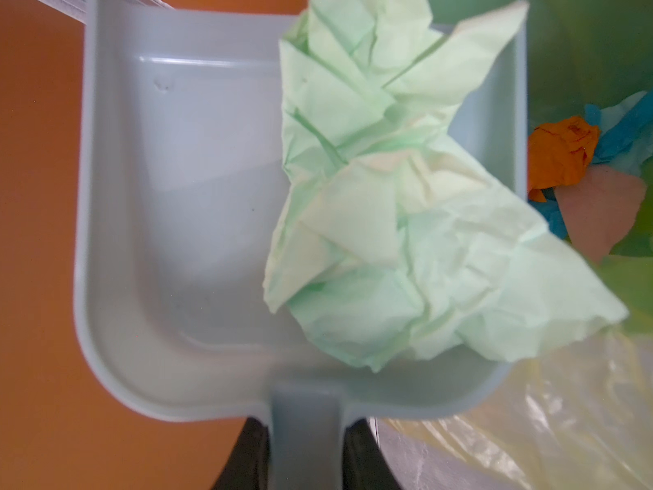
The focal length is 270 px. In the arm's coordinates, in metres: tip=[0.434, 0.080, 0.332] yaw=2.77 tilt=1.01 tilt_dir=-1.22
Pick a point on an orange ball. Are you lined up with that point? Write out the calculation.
Orange ball: at (560, 156)
Where the gripper would land if lowered vertically: (303, 399)
Offset right in the image: about 0.072 m
Offset up in the image: about 0.153 m
Image right, in the arm's axes = (cos(yaw), sin(yaw)) = (cos(2.77), sin(2.77)) = (-0.932, 0.363)
Image up, in the arm's axes = (-sin(yaw), cos(yaw)) = (-0.363, -0.932)
Move = offset right * image right + offset up * image up = 0.072 * (-0.932, 0.363) + 0.153 * (-0.363, -0.932) = (-0.123, -0.116) m
Target = tip + move = (0.434, 0.080) + (-0.123, -0.116) = (0.311, -0.036) m
Length of the move = sqrt((-0.123)^2 + (-0.116)^2) = 0.169 m
Lined up (within 0.02 m)? 0.169 >= 0.02, so no
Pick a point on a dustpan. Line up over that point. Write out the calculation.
Dustpan: at (178, 211)
Where the gripper would land if lowered vertically: (303, 399)
Offset right in the image: about -0.022 m
Offset up in the image: about 0.059 m
Image right, in the arm's axes = (cos(yaw), sin(yaw)) = (cos(2.77), sin(2.77)) = (-0.932, 0.363)
Image up, in the arm's axes = (-sin(yaw), cos(yaw)) = (-0.363, -0.932)
Move = offset right * image right + offset up * image up = -0.022 * (-0.932, 0.363) + 0.059 * (-0.363, -0.932) = (-0.001, -0.063) m
Target = tip + move = (0.434, 0.080) + (-0.001, -0.063) = (0.433, 0.017) m
Length of the move = sqrt((-0.001)^2 + (-0.063)^2) = 0.063 m
Lined up before the move (within 0.02 m)? 0.063 >= 0.02, so no
